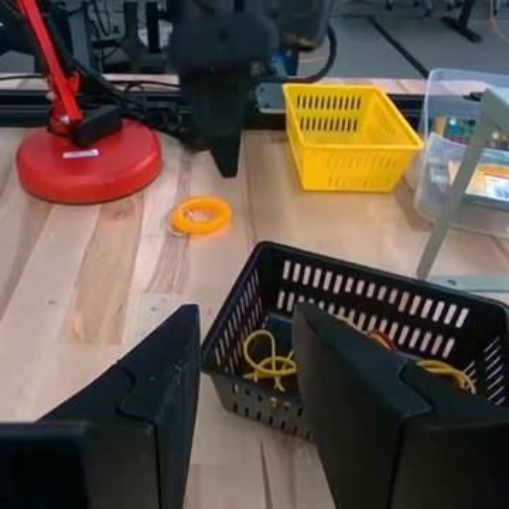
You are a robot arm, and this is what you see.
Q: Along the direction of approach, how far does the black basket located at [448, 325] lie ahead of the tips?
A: 149 mm in the pointing direction.
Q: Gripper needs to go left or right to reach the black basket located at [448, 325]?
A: My answer: right.
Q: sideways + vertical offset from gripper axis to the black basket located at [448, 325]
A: Go 133 mm right and 85 mm down.
